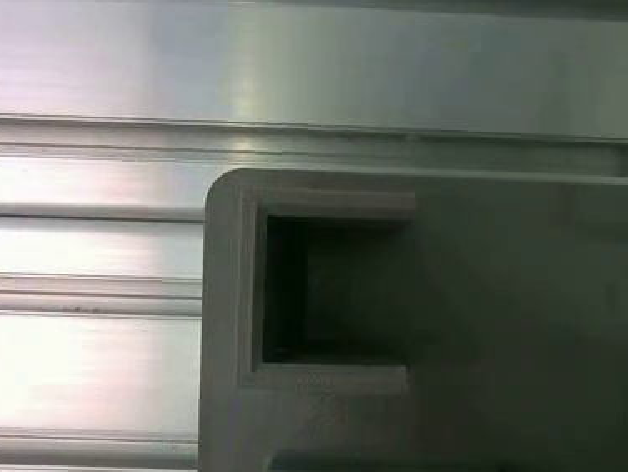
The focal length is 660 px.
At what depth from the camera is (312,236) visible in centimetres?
16.2

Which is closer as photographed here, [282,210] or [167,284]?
[282,210]

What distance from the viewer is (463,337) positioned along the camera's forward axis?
0.524ft

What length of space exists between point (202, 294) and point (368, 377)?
5.7 centimetres

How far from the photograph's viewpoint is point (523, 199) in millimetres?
161

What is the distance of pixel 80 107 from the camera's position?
0.174 m

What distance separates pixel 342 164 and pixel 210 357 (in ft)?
0.194

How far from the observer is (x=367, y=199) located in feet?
0.418

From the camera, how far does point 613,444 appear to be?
15.7 cm

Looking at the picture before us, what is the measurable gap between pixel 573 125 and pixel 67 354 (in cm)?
14.2

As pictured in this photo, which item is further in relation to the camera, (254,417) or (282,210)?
(254,417)

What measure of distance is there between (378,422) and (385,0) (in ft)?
0.351

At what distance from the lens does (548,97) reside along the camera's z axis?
0.554ft

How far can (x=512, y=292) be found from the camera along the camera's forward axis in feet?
0.524

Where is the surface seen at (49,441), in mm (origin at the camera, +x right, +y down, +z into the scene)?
(-68, 53, 170)

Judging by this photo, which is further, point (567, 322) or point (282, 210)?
point (567, 322)

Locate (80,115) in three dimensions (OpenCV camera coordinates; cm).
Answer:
(-5.9, -3.0, 17.4)

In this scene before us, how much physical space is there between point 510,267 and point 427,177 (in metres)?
0.030

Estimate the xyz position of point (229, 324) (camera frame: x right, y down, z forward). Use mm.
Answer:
(-21, 22, 162)

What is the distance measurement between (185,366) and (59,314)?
1.37 inches

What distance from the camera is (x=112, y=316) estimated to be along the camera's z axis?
170 millimetres
